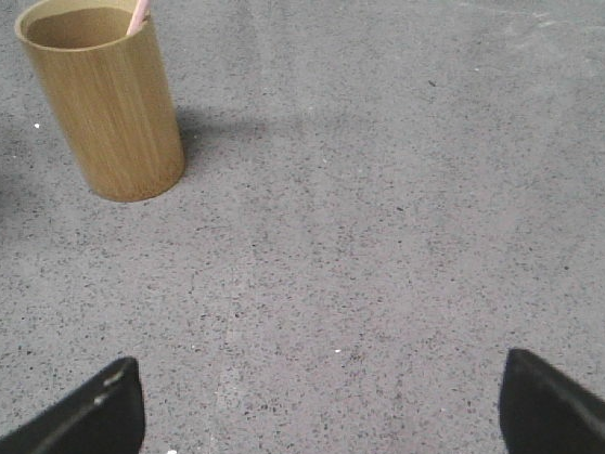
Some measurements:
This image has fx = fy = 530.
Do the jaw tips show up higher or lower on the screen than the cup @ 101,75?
lower
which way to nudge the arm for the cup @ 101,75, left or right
left
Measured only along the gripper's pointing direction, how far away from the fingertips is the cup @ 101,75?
approx. 25cm
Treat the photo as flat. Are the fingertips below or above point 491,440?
above
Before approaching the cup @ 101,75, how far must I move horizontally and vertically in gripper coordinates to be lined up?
14cm to the left and 5cm up
